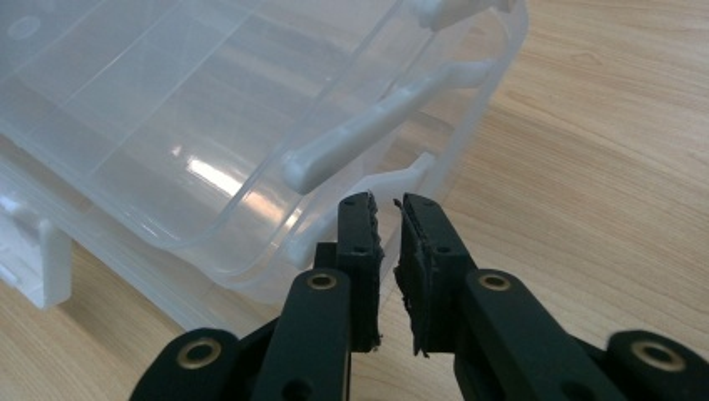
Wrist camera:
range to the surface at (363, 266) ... 3 inches.
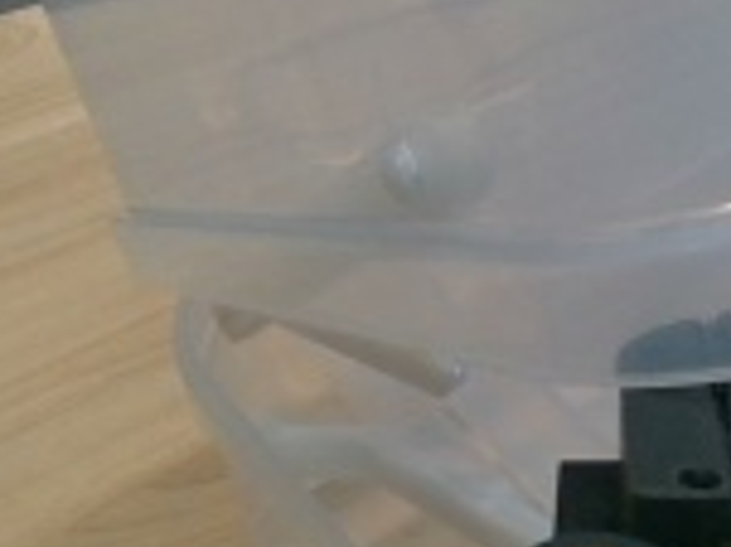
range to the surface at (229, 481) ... 12 inches.
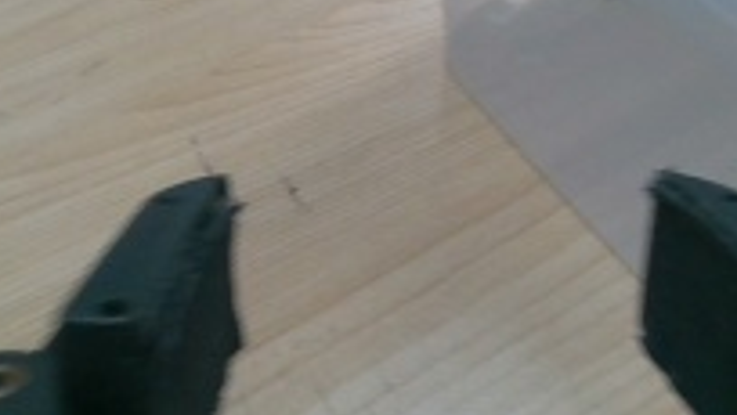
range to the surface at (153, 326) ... 3 inches.
